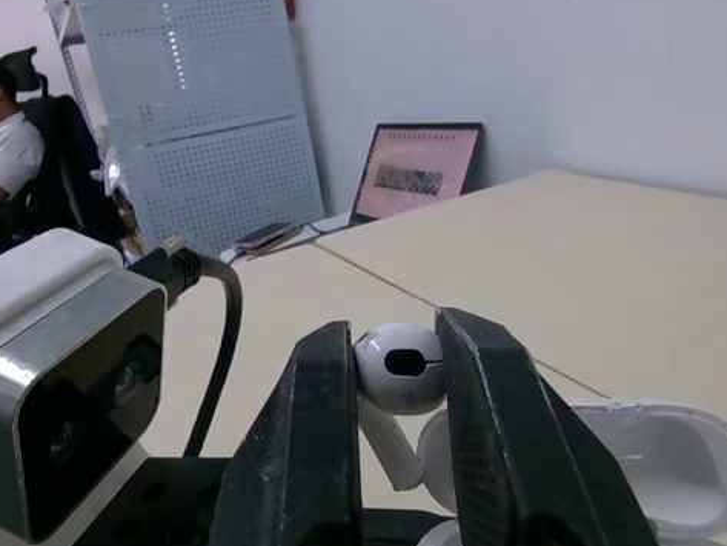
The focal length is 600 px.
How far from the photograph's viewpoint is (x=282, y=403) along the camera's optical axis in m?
0.073

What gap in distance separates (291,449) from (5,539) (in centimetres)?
8.5

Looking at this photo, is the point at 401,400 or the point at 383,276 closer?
the point at 401,400

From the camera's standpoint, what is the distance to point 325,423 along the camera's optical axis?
2.68 inches

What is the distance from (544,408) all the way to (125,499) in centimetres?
10.5

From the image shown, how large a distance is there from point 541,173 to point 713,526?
80.8 cm

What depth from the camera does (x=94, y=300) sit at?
11.6cm

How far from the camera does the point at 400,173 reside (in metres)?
1.037

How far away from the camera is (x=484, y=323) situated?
3.54 inches

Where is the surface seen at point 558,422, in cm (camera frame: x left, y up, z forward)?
(-2.2, -1.7, 6.9)

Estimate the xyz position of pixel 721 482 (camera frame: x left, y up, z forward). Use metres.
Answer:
(-0.054, -0.032, 0.091)

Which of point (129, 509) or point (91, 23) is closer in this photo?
point (129, 509)

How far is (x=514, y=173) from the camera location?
0.921 meters

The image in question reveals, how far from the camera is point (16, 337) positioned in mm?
104

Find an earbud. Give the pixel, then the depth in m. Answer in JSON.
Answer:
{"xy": [394, 365], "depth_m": 0.095}

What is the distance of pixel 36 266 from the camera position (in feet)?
0.384

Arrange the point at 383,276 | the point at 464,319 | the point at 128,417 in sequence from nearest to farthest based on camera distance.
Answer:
the point at 464,319 → the point at 128,417 → the point at 383,276

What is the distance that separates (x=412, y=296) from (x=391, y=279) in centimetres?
5.4
